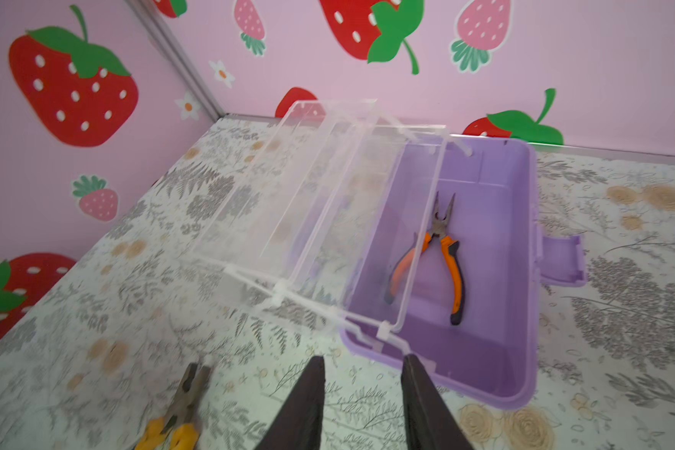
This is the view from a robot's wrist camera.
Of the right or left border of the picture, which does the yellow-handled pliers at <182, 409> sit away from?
right
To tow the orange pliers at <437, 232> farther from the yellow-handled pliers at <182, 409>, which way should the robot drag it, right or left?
right
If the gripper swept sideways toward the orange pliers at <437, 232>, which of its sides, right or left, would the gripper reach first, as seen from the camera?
left
